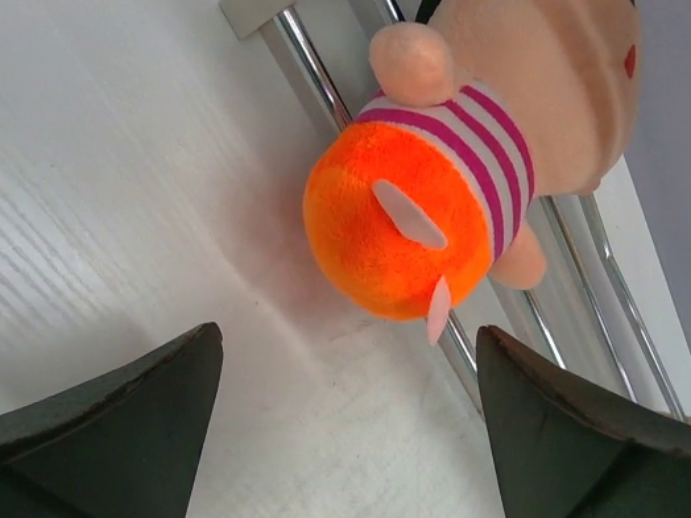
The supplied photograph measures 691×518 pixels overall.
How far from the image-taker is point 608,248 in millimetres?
374

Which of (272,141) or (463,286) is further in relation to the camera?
(272,141)

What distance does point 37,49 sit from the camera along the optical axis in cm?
17.6

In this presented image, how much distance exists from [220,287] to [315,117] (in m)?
0.09

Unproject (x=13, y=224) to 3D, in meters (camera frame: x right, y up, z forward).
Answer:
(-0.105, 0.011, 0.168)

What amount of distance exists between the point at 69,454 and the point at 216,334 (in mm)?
73

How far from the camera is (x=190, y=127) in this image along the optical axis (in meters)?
0.21

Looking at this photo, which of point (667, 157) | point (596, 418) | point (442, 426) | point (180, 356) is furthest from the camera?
point (667, 157)

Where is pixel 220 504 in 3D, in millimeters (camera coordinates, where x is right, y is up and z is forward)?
(-49, -97, 203)

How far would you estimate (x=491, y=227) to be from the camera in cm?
17.5

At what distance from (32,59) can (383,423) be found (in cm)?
20.8

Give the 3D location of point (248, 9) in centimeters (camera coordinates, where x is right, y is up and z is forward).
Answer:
(-3.8, 9.7, 20.6)

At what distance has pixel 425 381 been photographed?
27.8cm

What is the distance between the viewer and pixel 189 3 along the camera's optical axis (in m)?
0.21

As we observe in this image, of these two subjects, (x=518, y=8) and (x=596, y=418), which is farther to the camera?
(x=518, y=8)

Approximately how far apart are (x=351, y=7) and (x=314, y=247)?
0.481ft

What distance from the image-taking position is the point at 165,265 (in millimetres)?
197

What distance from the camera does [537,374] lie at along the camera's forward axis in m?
0.10

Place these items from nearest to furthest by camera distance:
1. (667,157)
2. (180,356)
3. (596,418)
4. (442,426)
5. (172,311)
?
1. (596,418)
2. (180,356)
3. (172,311)
4. (442,426)
5. (667,157)

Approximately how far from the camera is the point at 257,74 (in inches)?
8.90

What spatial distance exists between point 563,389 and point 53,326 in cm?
15.8

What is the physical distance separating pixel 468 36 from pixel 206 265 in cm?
12.9

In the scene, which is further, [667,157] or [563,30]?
[667,157]
